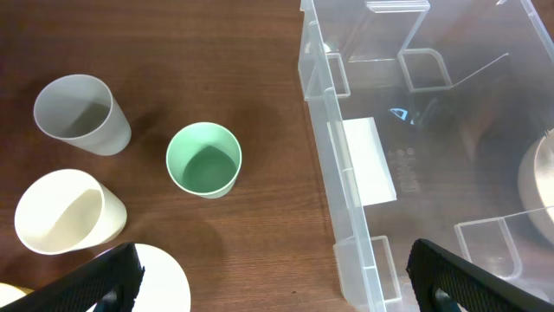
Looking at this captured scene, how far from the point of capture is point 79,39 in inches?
16.43

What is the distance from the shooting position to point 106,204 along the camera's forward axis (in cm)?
27.0

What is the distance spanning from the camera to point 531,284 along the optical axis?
14.22 inches

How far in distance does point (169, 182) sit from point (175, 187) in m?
0.01

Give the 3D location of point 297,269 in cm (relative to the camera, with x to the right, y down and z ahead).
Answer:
(2.4, 13.7, 34.1)

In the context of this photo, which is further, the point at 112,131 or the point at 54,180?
the point at 112,131

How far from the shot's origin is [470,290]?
0.220 feet

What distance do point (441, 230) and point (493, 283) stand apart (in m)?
0.36

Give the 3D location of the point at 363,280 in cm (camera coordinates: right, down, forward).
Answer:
(6.7, 9.5, 21.6)

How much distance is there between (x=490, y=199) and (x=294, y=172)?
0.28 m

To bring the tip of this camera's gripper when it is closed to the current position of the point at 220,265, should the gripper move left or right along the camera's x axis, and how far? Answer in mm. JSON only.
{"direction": "left", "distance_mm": 67}

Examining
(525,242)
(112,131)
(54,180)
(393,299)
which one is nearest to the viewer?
(54,180)

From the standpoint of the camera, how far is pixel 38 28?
417mm

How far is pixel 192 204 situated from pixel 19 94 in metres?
0.29

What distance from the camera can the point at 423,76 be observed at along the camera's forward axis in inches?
17.78

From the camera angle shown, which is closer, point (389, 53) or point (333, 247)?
point (333, 247)

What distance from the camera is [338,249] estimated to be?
1.112 feet

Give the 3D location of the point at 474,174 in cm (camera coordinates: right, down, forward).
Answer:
(28.7, 2.6, 40.5)

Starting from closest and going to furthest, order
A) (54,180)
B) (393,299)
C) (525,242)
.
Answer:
(54,180) < (393,299) < (525,242)

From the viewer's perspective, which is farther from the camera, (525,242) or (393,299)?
(525,242)

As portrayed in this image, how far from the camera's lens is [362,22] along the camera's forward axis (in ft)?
1.28

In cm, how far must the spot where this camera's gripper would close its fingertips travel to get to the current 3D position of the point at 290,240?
26.6

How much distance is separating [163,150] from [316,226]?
0.23m

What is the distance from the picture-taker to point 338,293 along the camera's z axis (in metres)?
0.34

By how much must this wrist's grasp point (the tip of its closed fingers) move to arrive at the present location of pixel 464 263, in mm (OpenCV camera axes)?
(51, -5, -21)

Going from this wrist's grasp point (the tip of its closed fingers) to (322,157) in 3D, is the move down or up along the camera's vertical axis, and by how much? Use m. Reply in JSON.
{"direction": "up", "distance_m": 0.033}

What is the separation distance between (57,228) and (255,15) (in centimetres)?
40.5
